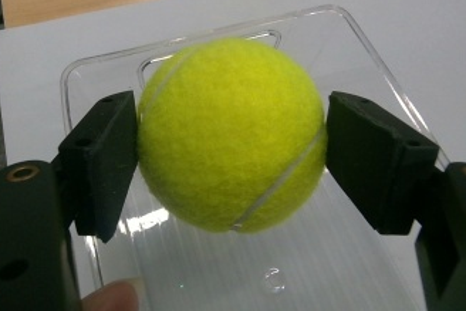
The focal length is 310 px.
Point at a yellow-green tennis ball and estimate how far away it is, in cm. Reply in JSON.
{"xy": [233, 135], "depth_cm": 8.5}
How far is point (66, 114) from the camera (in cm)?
13.8
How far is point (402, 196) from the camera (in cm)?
7.7
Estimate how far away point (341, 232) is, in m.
0.196
